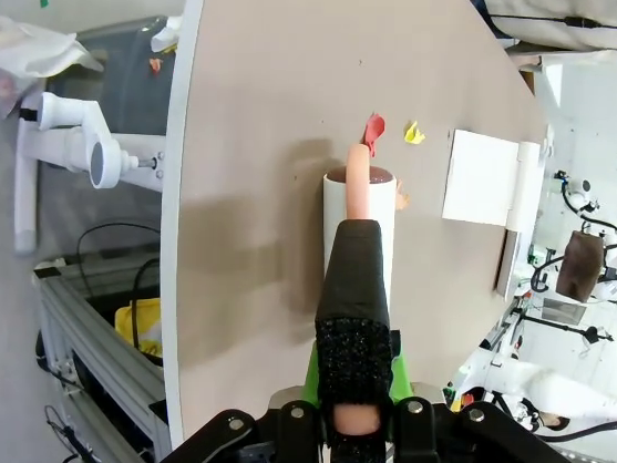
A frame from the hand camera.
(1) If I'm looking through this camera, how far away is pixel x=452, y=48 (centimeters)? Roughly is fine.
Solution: About 38 cm.
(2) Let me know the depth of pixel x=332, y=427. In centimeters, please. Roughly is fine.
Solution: Approximately 10 cm.
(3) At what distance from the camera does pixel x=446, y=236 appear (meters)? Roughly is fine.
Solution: 0.47 m, roughly.
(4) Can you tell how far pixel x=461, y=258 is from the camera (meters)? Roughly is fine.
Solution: It's about 0.55 m away.
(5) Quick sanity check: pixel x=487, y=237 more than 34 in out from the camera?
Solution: Nope.
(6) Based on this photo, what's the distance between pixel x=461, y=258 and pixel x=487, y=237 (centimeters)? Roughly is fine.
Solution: Straight line: 15 cm.
